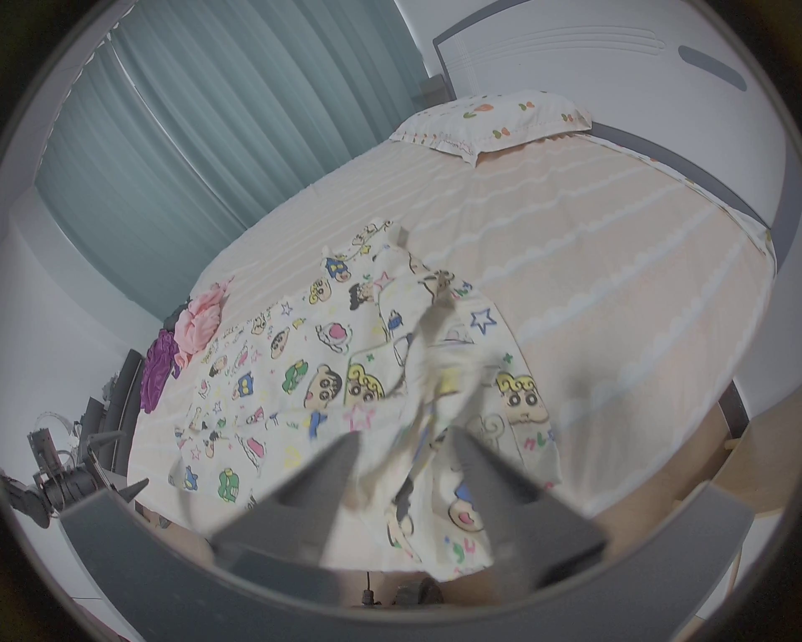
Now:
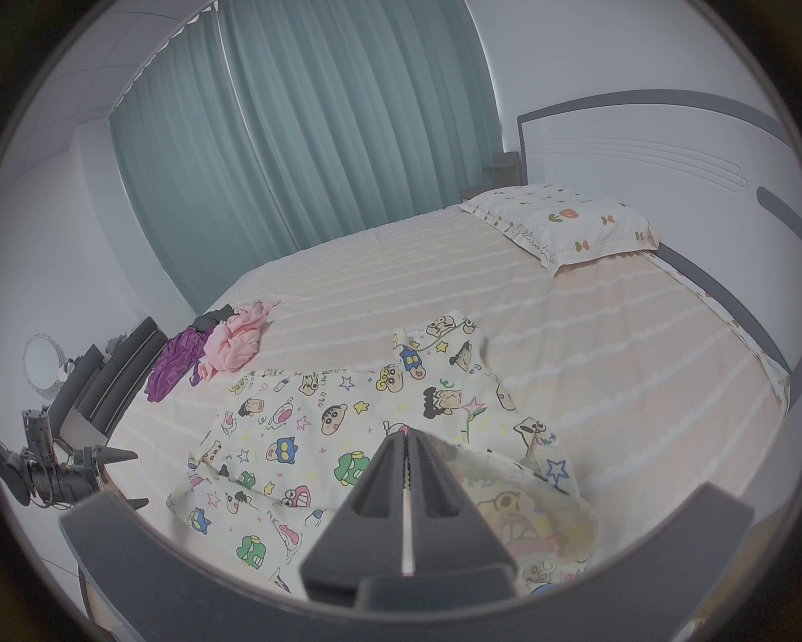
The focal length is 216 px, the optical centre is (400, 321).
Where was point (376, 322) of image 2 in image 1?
[311, 255]
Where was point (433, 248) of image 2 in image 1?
[363, 179]
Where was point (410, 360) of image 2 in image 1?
[334, 268]
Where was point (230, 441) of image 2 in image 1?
[207, 401]
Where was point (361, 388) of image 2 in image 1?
[297, 308]
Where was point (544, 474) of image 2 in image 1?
[466, 326]
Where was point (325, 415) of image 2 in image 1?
[273, 343]
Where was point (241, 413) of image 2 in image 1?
[211, 374]
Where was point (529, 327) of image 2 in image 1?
[448, 210]
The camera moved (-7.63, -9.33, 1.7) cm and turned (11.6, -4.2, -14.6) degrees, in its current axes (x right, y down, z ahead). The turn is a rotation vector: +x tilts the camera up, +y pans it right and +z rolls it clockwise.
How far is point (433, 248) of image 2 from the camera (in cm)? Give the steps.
Match in image 1: (363, 179)
Lens distortion: too large to triangulate
Estimated depth ≈ 68.8 cm
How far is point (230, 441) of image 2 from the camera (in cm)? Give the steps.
Match in image 1: (207, 401)
Lens distortion: too large to triangulate
Estimated depth ≈ 29.0 cm
